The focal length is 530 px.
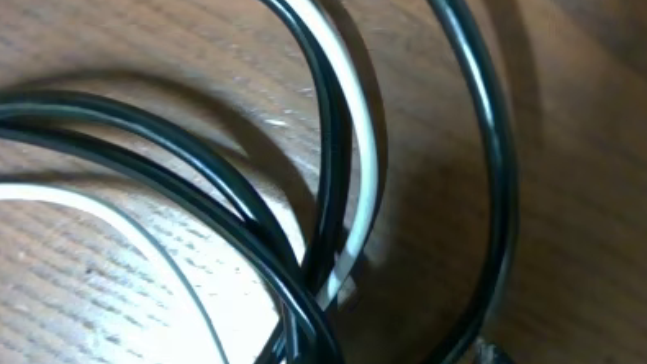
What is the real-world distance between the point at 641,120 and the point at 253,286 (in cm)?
7.7

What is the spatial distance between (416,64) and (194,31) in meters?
0.041

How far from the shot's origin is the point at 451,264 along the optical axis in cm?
9.6

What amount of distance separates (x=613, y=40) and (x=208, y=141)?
7.5 cm

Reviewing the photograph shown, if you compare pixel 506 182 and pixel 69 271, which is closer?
pixel 506 182

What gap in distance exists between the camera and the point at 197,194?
0.330ft

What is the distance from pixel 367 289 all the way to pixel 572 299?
0.126 ft

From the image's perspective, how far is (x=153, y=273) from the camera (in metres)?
0.108

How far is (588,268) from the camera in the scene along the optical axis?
0.301ft

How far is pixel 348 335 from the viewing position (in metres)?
0.102

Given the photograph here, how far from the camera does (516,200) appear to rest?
0.091 meters

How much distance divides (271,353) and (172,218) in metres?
0.032

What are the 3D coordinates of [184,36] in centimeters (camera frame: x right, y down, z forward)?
(-2.5, -2.6, 10.2)

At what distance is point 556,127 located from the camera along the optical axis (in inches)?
3.57

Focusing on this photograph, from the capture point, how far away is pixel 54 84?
0.108 meters

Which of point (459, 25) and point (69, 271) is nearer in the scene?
point (459, 25)

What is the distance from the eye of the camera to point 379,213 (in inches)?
3.86

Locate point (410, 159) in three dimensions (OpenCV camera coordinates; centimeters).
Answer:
(1.6, -0.4, 9.6)

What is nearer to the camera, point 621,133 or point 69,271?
point 621,133

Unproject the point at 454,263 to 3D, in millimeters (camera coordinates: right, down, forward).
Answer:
(24, 15, 96)

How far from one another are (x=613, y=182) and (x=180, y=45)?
82 mm
